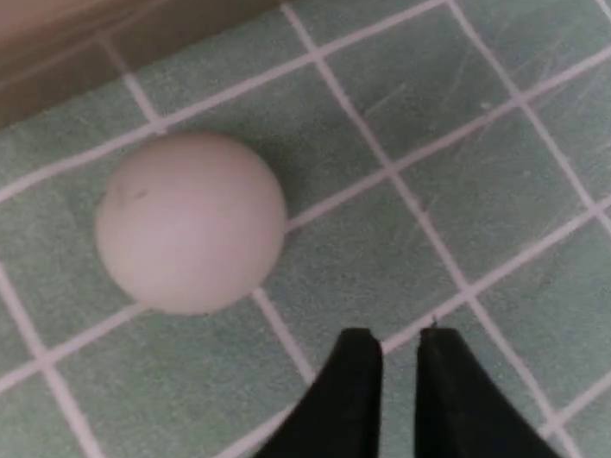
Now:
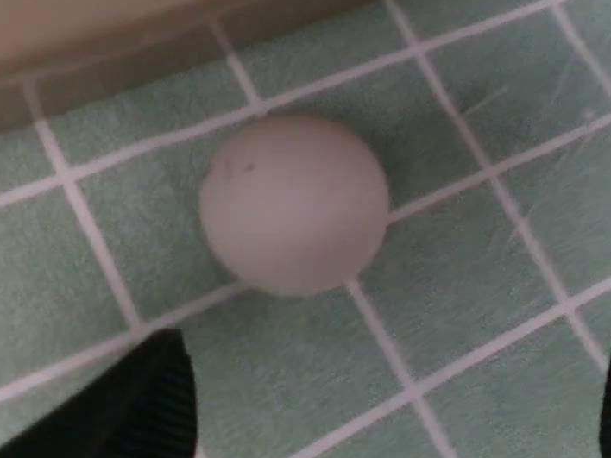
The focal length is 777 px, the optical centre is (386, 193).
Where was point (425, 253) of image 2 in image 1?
[329, 255]
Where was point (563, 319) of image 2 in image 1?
[466, 306]
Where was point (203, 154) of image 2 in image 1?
[101, 177]
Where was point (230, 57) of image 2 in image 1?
[127, 76]
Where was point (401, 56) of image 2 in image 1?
[300, 62]
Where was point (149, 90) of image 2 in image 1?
[42, 117]
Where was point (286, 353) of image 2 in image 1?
[196, 365]
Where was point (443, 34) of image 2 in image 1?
[337, 37]
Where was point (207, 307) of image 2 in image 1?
[115, 328]
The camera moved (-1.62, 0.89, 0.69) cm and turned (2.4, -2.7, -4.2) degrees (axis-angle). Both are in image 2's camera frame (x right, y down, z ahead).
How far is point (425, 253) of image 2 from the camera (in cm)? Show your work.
In image 1: (329, 255)
Lens distortion: small
With the camera's turn undone = (329, 255) rotated by (-2.4, 2.7, 4.2) degrees = (360, 285)
Shift in x = 360 − 425 = -65 px
Pixels from centre = 360 − 386 = -26 px
Depth = (focal length × move right − pixels from centre × move ahead) ÷ shift = (777 × (-1.62) − (-26) × 0.69) ÷ (-65) = (-1258.74 − (-17.94)) ÷ (-65) = -1240.8 ÷ (-65) = 19.1 cm
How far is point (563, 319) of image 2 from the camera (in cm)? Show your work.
In image 1: (466, 306)
Lens distortion: small
With the camera's turn undone = (466, 306) rotated by (-2.4, 2.7, 4.2) degrees = (494, 347)
Shift in x = 494 − 563 = -69 px
Pixels from centre = 494 − 386 = 108 px
Depth = (focal length × move right − pixels from centre × move ahead) ÷ shift = (777 × (-1.62) − 108 × 0.69) ÷ (-69) = (-1258.74 − 74.52) ÷ (-69) = -1333.26 ÷ (-69) = 19.3 cm
